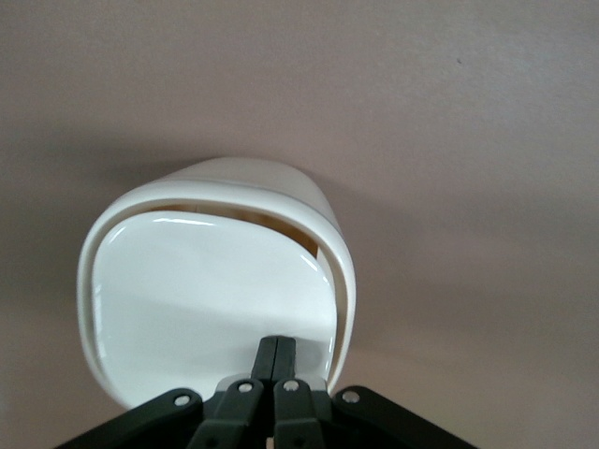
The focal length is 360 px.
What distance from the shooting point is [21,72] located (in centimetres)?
25.5

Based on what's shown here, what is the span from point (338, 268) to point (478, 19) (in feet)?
0.69

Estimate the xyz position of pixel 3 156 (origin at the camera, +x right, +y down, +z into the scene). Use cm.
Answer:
(-23.1, -5.3, 27.4)

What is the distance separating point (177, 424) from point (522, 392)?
365 mm

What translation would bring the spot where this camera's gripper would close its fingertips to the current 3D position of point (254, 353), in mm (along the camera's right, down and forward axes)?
(-13, 6, 11)

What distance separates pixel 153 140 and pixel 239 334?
0.18 m

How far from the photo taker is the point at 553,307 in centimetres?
31.4

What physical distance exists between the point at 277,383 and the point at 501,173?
24.7 centimetres

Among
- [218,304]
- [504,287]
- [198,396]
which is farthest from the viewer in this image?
[504,287]

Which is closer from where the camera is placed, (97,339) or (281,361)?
(281,361)

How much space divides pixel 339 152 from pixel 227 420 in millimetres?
216

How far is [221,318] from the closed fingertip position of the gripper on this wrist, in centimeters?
3.0

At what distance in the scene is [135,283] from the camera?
0.16 meters

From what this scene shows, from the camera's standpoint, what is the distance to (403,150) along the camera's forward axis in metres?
0.27

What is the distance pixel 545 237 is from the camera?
0.29m

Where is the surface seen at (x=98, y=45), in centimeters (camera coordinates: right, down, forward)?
(-14.3, -12.6, 25.0)

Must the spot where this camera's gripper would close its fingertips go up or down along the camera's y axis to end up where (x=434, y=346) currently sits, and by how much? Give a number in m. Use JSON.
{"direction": "down", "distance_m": 0.057}

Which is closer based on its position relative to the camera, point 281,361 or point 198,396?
point 198,396

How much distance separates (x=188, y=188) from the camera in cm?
14.9

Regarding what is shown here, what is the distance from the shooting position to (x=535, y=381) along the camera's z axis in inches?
13.37

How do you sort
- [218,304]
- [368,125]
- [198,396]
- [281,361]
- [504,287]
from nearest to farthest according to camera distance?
[198,396] < [281,361] < [218,304] < [368,125] < [504,287]

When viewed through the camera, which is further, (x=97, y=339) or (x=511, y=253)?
(x=511, y=253)

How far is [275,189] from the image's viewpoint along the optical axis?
0.521 feet

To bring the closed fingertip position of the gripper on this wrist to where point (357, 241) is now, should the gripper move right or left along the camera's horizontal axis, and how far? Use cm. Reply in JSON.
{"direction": "right", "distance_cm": 5.3}

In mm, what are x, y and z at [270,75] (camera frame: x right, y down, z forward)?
(-24, -107, 256)

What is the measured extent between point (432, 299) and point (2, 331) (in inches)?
15.22

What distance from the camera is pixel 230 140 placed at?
270mm
